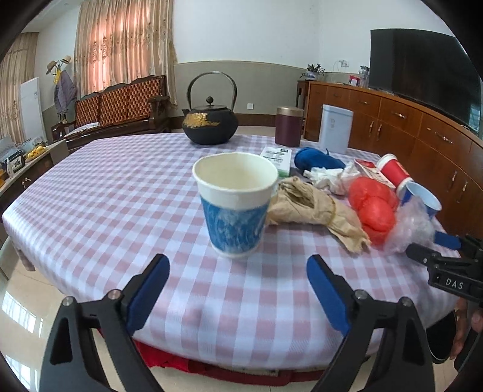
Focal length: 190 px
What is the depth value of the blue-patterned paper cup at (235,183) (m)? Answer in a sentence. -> In this image, the depth of the blue-patterned paper cup at (235,183) is roughly 0.176 m.
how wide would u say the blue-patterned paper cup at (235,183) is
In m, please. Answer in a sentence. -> The real-world width of the blue-patterned paper cup at (235,183) is close to 0.054 m.
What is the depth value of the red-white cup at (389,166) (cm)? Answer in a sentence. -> Measured from the camera, the red-white cup at (389,166) is 26.4 cm away.
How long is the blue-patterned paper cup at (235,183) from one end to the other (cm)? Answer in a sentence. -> The estimate for the length of the blue-patterned paper cup at (235,183) is 9.3 cm.
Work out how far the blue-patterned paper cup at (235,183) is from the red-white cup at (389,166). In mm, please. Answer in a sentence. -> The estimated distance from the red-white cup at (389,166) to the blue-patterned paper cup at (235,183) is 321 mm.
